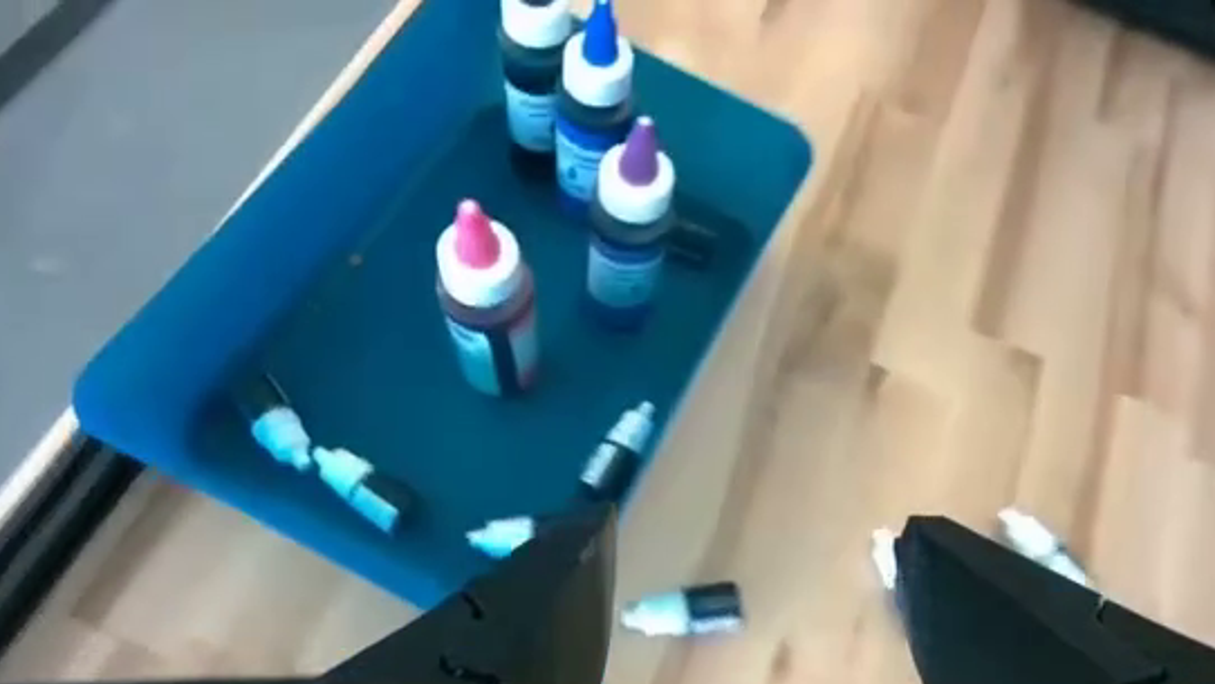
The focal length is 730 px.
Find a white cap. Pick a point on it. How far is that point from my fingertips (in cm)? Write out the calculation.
Where the fingertips would meet: at (763, 538), depth: about 11.0 cm
White cap: at (597, 86), depth: about 28.8 cm
Ahead = object depth - fingertip depth = 28.8 - 11.0 = 17.8 cm
Right of the fingertips: about -4.9 cm
Down from the fingertips: about -14.8 cm
Distance = sqrt(ahead^2 + right^2 + down^2) = sqrt(17.8^2 + (-4.9)^2 + (-14.8)^2) = 23.7 cm
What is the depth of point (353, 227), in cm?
33.9
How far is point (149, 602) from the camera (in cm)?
28.1
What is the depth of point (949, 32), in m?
0.465
